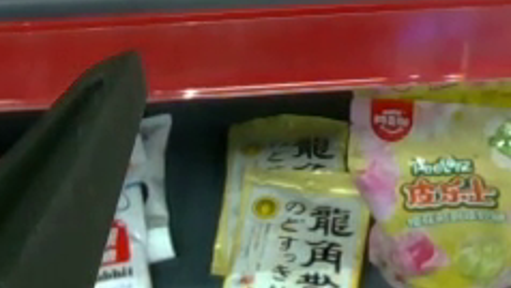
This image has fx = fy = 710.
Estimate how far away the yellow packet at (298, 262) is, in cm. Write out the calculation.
True size ≈ 11.6 cm
Edges: (237, 254), (358, 270)
Size in the image = √((358 − 237)² + (270 − 254)²) = 122 px
Distance = focal length × true size ÷ size in the image = 710 × 11.6 ÷ 122 = 67.5 cm
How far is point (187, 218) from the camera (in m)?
0.726
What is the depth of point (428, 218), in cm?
59.7
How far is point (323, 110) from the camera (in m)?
0.790
